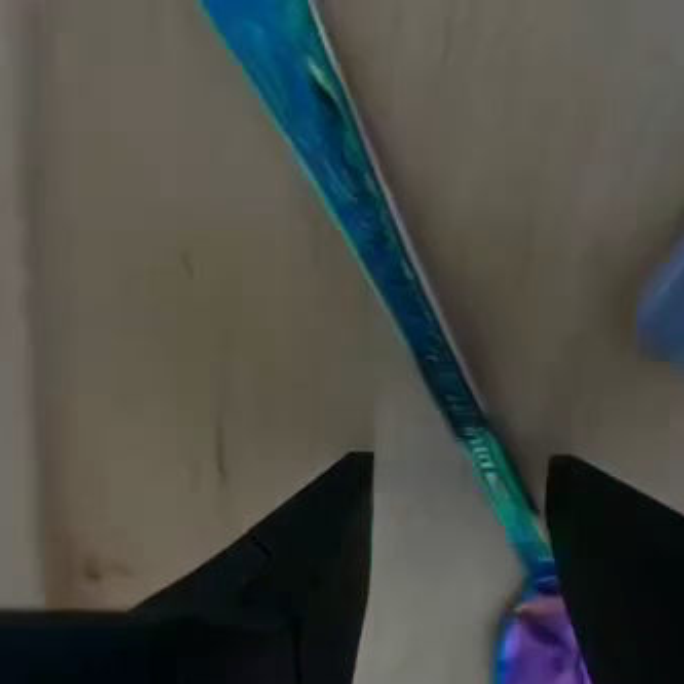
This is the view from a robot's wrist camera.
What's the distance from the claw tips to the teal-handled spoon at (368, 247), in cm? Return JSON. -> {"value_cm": 4.3}
